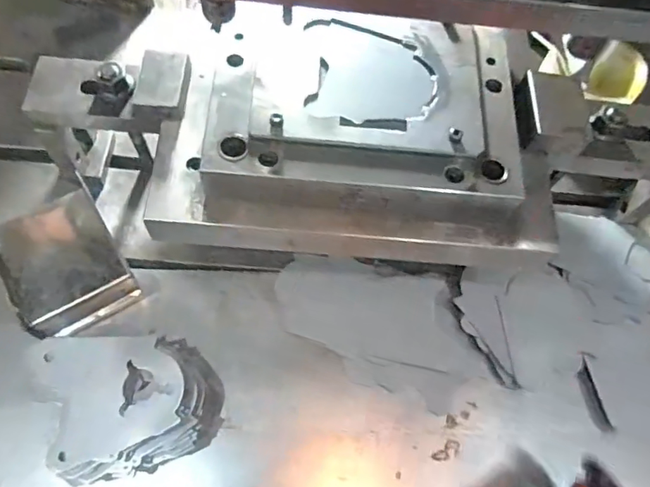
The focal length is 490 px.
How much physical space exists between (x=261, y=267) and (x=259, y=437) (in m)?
0.216

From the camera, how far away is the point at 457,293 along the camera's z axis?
63.5 centimetres

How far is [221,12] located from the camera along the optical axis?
13.45 inches

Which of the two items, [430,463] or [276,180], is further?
[430,463]

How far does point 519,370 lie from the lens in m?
0.596

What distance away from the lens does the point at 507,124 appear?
1.757 feet

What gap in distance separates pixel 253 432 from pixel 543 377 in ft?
1.163

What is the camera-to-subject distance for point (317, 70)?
533mm

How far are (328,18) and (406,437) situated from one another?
1.585 feet

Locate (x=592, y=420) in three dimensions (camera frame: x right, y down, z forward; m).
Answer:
(0.316, 0.211, 0.578)

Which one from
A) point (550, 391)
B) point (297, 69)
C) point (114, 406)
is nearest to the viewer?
point (114, 406)

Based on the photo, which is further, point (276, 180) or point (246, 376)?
point (246, 376)

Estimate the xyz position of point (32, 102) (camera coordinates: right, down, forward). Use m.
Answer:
(-0.325, -0.155, 0.548)

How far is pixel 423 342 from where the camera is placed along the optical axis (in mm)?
613

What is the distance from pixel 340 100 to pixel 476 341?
0.332 metres

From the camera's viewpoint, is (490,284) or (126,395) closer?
(126,395)

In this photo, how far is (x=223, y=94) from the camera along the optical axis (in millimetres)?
516

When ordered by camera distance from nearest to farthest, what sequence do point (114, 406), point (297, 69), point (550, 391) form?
point (114, 406)
point (297, 69)
point (550, 391)

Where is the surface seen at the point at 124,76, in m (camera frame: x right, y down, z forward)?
(-0.223, -0.183, 0.555)

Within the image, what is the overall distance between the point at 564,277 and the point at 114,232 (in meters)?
0.606

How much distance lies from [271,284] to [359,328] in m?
0.126

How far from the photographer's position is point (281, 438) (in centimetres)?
54.7

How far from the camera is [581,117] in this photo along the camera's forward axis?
1.891 feet
